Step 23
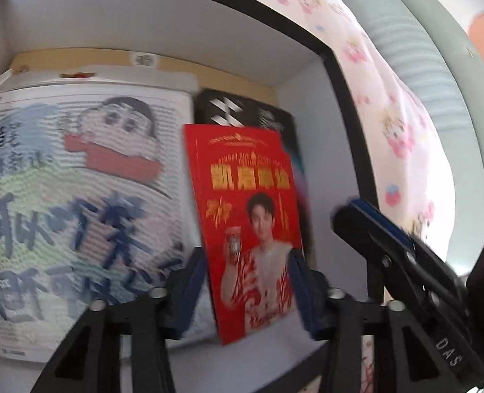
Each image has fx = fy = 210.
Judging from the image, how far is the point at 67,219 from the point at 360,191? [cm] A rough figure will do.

Around 23 cm

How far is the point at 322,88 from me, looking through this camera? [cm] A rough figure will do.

Around 20 cm

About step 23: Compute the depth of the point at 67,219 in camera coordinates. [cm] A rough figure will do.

Around 9 cm

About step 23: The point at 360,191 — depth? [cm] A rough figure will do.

Around 18 cm

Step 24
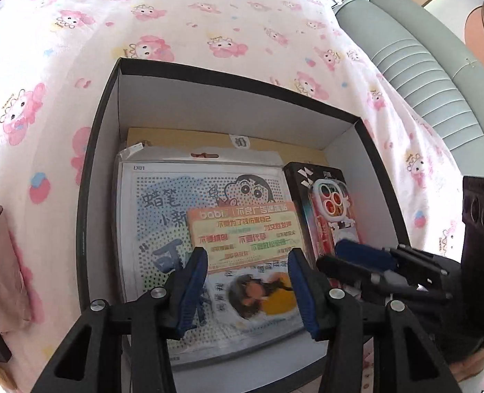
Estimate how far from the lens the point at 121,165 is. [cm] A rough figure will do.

Around 17 cm

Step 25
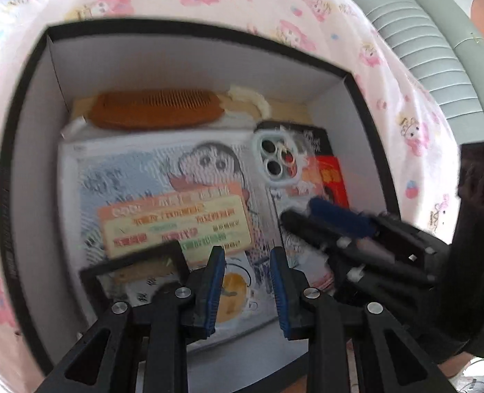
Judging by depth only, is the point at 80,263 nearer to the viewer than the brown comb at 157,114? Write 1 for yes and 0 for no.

1

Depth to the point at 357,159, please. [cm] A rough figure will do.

Around 22 cm

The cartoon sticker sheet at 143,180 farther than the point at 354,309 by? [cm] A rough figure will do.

Around 7 cm

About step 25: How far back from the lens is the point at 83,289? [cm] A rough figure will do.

Around 11 cm

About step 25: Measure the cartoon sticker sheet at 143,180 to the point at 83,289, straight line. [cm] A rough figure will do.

Around 9 cm

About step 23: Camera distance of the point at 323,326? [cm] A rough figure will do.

Around 7 cm

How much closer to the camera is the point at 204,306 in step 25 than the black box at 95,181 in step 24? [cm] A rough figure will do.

4 cm

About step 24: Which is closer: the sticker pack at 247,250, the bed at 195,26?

The sticker pack

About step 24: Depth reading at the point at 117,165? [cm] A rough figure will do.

Around 17 cm

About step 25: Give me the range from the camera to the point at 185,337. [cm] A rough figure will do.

Around 6 cm

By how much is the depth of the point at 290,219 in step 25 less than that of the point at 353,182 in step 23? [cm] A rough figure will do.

3 cm

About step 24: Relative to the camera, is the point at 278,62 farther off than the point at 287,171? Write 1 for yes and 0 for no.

1

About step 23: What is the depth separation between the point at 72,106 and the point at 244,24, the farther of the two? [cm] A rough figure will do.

Around 4 cm

